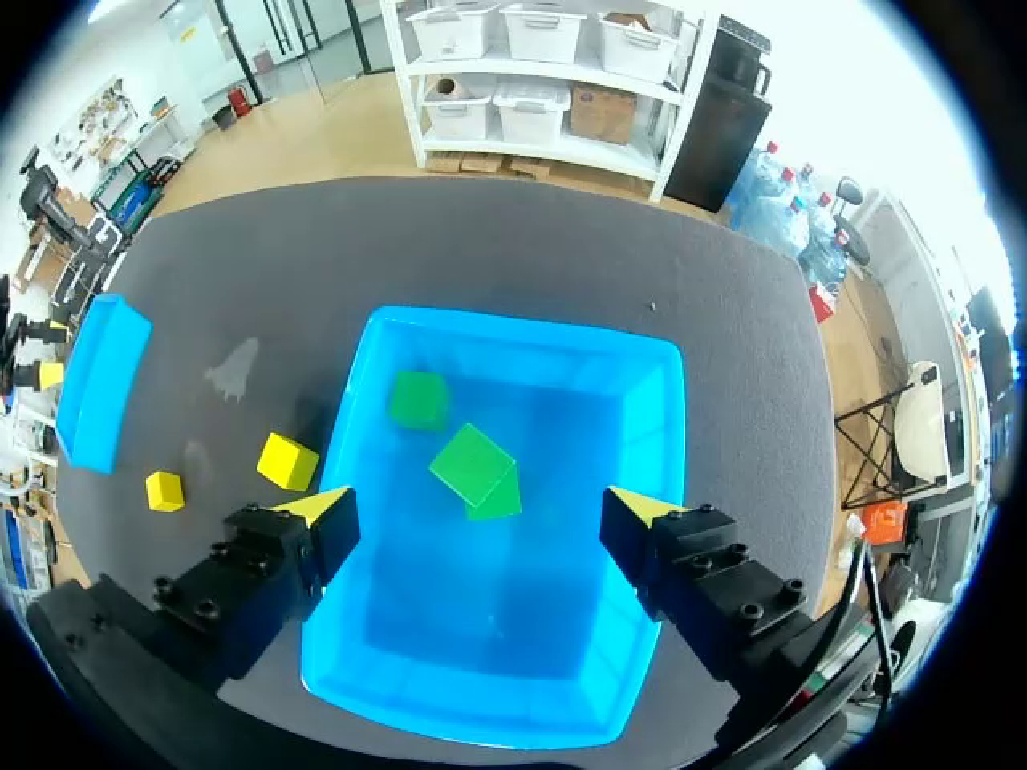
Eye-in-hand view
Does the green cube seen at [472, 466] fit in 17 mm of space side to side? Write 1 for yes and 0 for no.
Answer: 0
